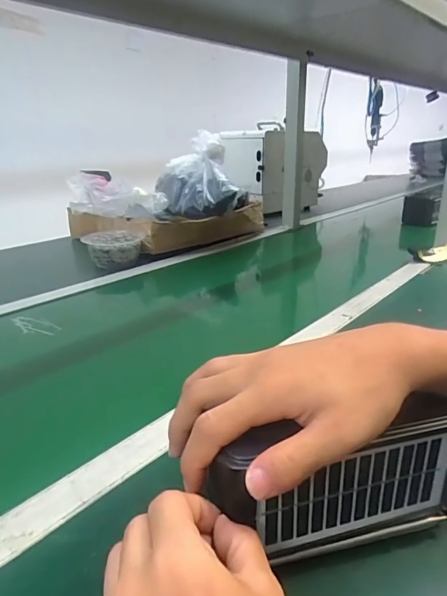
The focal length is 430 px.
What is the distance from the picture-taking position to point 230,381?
0.277 metres

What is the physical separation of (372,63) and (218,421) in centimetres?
146.5

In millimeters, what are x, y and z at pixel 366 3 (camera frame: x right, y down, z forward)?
(328, -677, 984)

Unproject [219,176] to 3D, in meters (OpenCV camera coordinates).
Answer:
(-0.010, -0.316, 1.113)

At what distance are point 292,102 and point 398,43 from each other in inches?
15.90

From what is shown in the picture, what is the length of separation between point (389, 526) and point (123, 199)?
1.011 m

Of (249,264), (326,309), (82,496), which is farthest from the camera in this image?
(326,309)

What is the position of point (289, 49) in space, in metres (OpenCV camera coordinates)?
(0.170, -0.645, 1.111)

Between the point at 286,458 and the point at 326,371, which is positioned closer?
the point at 286,458

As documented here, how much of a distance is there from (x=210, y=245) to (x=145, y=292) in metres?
0.227

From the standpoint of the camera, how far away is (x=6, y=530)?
312mm

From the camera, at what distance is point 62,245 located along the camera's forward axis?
4.056ft

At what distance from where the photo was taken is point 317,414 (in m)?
0.242

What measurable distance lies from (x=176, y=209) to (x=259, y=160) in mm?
484

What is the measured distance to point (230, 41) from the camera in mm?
1003

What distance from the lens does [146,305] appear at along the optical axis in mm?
1043

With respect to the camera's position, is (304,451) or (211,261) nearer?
(304,451)

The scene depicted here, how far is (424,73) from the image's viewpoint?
1651 mm

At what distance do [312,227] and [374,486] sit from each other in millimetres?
1215

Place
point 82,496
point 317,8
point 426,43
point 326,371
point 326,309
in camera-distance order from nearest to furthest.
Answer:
point 326,371 < point 82,496 < point 317,8 < point 426,43 < point 326,309

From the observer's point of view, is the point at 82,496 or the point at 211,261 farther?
the point at 211,261

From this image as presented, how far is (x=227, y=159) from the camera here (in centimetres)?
158.8

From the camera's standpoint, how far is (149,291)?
101.4 cm
